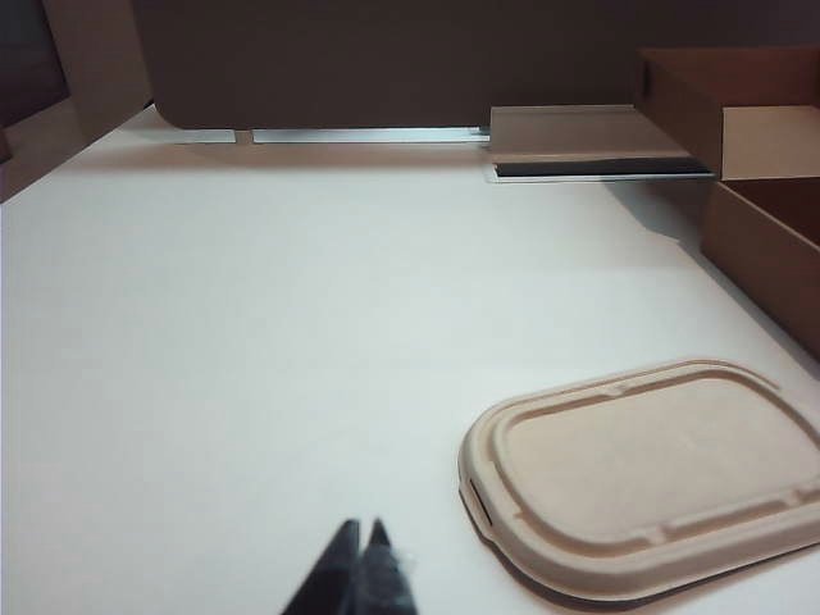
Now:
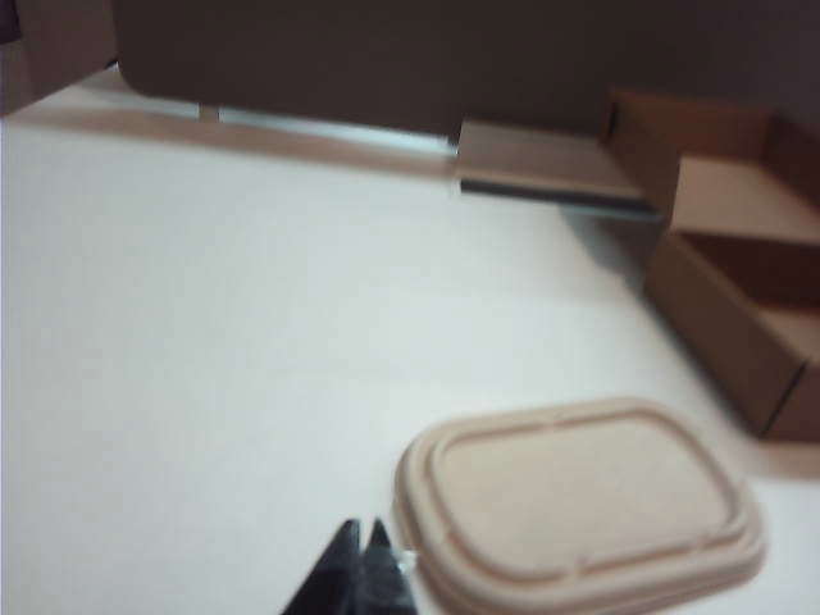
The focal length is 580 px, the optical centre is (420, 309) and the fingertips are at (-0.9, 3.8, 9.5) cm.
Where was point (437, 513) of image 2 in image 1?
[504, 491]
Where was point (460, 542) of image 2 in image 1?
[531, 518]
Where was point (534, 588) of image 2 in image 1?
[615, 557]
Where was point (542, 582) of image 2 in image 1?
[623, 550]
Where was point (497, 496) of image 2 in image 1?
[566, 469]
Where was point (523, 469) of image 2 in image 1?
[591, 440]
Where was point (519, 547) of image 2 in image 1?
[595, 518]
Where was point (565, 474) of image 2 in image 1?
[637, 441]
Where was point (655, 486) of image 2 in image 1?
[737, 444]
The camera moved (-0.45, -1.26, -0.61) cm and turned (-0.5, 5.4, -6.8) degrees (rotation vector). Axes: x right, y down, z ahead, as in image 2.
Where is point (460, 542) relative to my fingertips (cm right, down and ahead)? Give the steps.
Same point in image 1: (531, 518)
Lens distortion: small
Without the rotation = (531, 518) rotated by (0.5, -5.4, 6.8) degrees = (450, 518)
Parallax in y = 518 − 542 = -24 px
Pixels from centre = 518 − 309 = 209 px
Depth = (focal length × move down − pixels from centre × move ahead) ÷ parallax = (580 × (-1.26) − 209 × (-0.61)) ÷ (-24) = (-730.8 − (-127.49)) ÷ (-24) = -603.31 ÷ (-24) = 25.1 cm
Right of the camera = (x − centre x) × depth ÷ focal length = (460 − 420) × 25.1 ÷ 580 = 1.7 cm
Down from the camera = (y − centre y) × depth ÷ focal length = (542 − 309) × 25.1 ÷ 580 = 10.1 cm
Offset = (right, down, depth) − fingertips = (1.7, 10.1, 25.1) − (-0.9, 3.8, 9.5) = (2.6, 6.3, 15.6) cm
Between the fingers? no
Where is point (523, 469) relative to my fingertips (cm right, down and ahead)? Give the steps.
Same point in image 1: (591, 440)
Lens distortion: small
Without the rotation = (591, 440) rotated by (0.5, -5.4, 6.8) degrees = (517, 448)
Parallax in y = 448 − 469 = -21 px
Pixels from centre = 448 − 309 = 139 px
Depth = (focal length × move down − pixels from centre × move ahead) ÷ parallax = (580 × (-1.26) − 139 × (-0.61)) ÷ (-21) = (-730.8 − (-84.79)) ÷ (-21) = -646.01 ÷ (-21) = 30.8 cm
Right of the camera = (x − centre x) × depth ÷ focal length = (523 − 420) × 30.8 ÷ 580 = 5.5 cm
Down from the camera = (y − centre y) × depth ÷ focal length = (469 − 309) × 30.8 ÷ 580 = 8.5 cm
Offset = (right, down, depth) − fingertips = (5.5, 8.5, 30.8) − (-0.9, 3.8, 9.5) = (6.4, 4.7, 21.3) cm
Between the fingers? no
